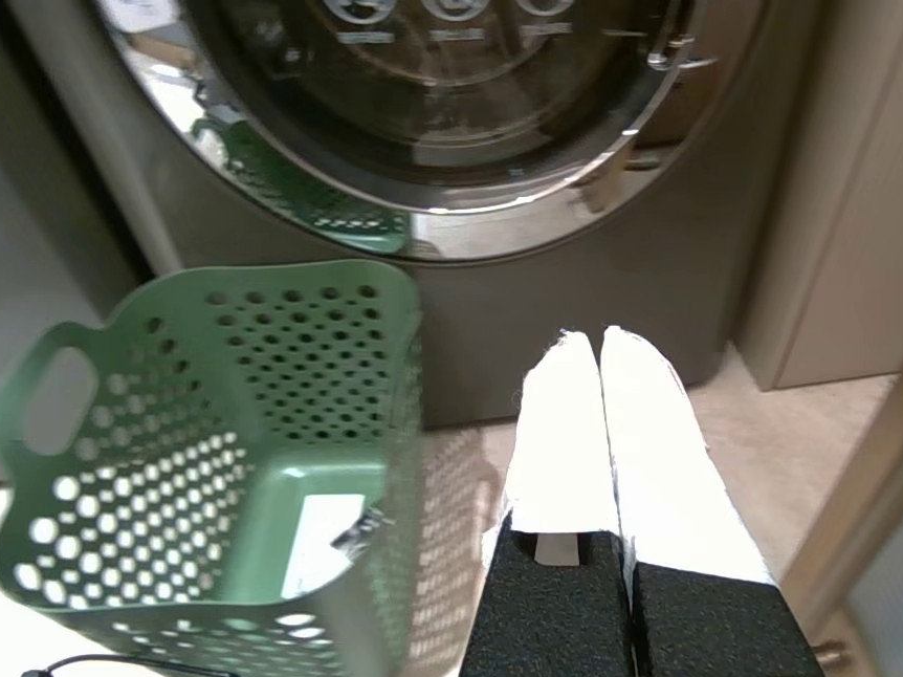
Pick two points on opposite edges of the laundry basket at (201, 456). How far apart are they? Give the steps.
Actual size ≈ 37.6 cm
Edges: (201, 269), (203, 664)
Apparent size = √((203 − 201)² + (664 − 269)²) = 395 px
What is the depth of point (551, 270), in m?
0.749
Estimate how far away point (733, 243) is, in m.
0.789
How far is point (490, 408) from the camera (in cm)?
90.6
